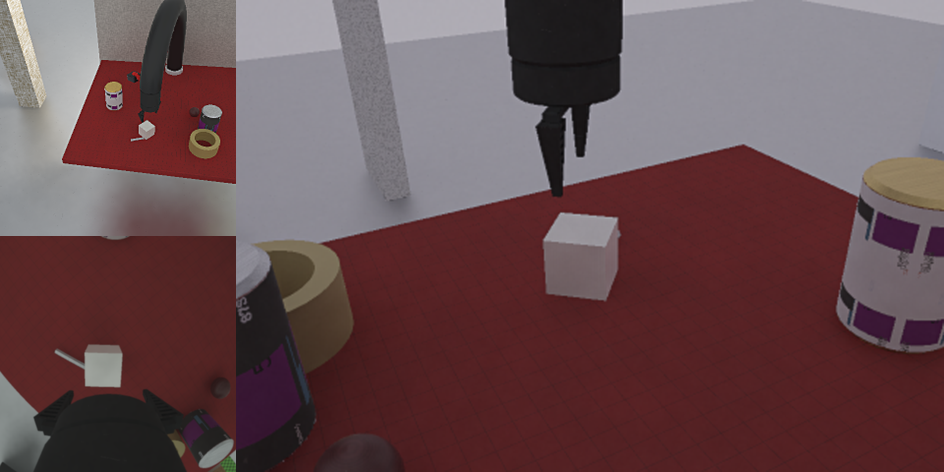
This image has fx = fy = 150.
Along the viewing axis, point x=31, y=419 lies beyond the cube located at x=103, y=365 by 87.0cm.
The scene depth at the ball located at x=220, y=388 is 23.6cm.
The depth of point x=89, y=391 exceeds that of point x=79, y=256 by 6.0cm.
From the lens, point x=77, y=275 is about 19.8cm away.
Measured point to point, the ball located at x=220, y=388 and the cube located at x=103, y=365 are 21.8cm apart.
Point x=112, y=358 is at a depth of 18.9cm.
Looking through the camera, point x=5, y=305 is about 19.7cm away.
The z-distance from the camera to point x=97, y=292 is 20.8cm.
